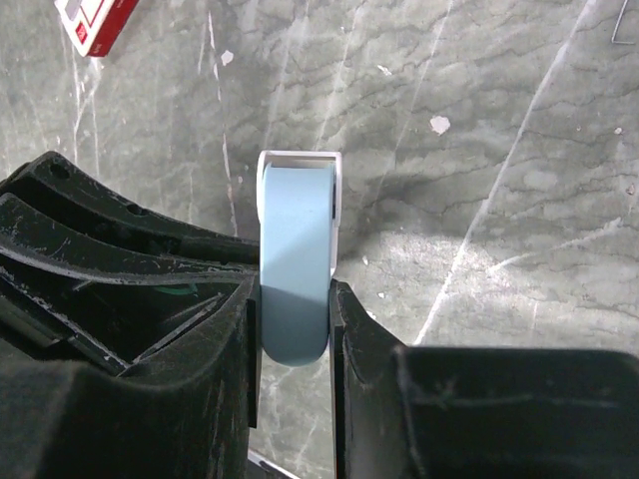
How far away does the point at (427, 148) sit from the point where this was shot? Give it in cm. 16.5cm.
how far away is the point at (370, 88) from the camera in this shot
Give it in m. 0.171m.
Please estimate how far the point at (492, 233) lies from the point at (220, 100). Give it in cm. 14.8cm.
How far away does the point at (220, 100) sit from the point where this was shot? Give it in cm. 22.1cm.
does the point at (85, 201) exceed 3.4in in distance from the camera Yes.
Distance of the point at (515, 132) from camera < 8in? Yes.
